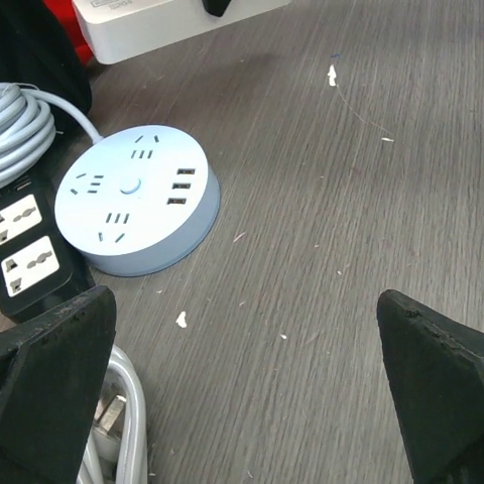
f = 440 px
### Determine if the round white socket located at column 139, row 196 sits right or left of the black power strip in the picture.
right

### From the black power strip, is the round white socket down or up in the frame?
up

